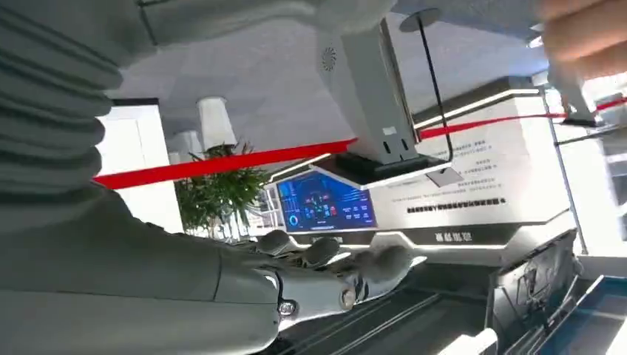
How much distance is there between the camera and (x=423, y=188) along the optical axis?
6.17 metres

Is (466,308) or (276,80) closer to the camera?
(276,80)

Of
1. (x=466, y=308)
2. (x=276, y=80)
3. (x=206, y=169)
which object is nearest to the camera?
(x=206, y=169)

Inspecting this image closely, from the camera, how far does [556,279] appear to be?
9.784ft

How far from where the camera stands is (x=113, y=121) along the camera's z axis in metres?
2.38

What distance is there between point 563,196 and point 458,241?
173.8 cm

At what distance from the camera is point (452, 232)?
5814mm

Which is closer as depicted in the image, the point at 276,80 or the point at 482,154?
the point at 276,80

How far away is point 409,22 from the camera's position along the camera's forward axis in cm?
230.0

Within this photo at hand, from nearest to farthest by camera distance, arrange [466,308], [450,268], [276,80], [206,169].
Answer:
1. [206,169]
2. [276,80]
3. [466,308]
4. [450,268]

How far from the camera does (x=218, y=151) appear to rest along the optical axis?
2.82 m

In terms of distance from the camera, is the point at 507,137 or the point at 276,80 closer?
the point at 276,80

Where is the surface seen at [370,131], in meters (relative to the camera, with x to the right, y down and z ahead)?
(0.211, -0.181, 1.200)

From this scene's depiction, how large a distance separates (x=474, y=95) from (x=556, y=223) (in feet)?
7.54

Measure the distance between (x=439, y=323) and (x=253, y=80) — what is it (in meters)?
3.98

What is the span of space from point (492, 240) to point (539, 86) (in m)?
2.61

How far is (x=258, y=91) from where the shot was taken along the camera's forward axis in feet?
9.68

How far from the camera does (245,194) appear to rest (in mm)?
2837

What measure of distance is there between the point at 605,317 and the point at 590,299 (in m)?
0.24

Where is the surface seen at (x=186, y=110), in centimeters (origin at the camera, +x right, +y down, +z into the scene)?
(-120.7, -65.3, 301.6)

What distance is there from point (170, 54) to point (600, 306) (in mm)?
4794

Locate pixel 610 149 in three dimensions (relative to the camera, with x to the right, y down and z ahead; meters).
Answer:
(4.419, -0.445, 4.730)

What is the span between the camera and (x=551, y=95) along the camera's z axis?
5194mm
